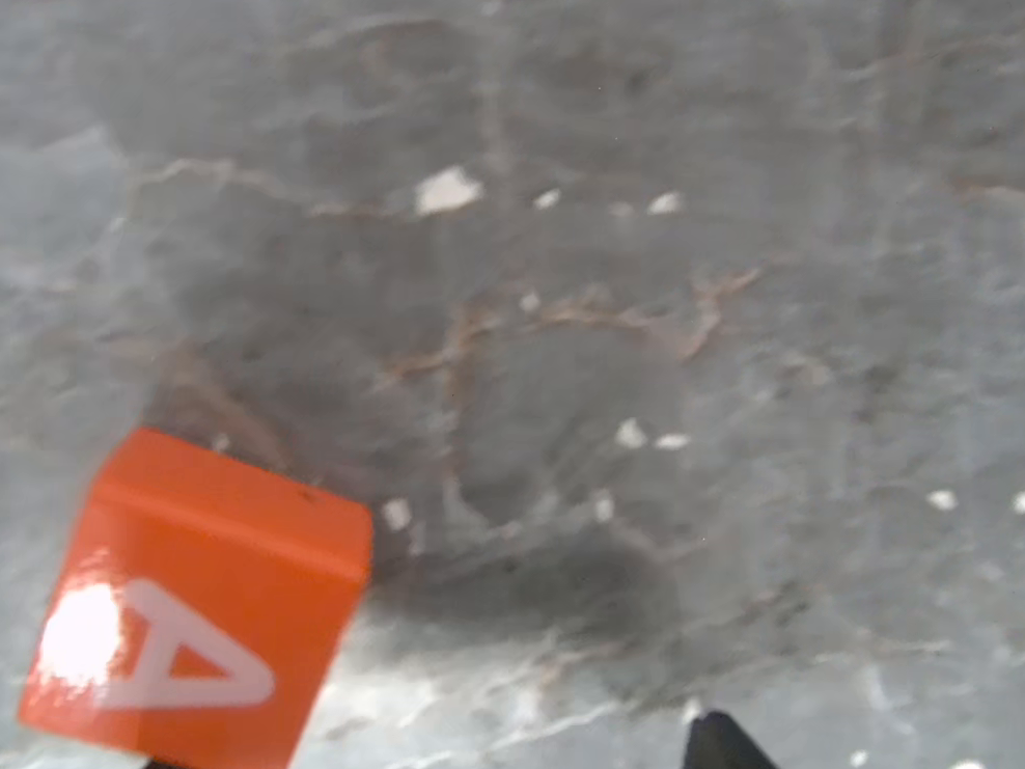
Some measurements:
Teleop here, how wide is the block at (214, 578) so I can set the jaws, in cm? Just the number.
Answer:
2.9
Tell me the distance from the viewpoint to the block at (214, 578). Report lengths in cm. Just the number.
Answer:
7.3
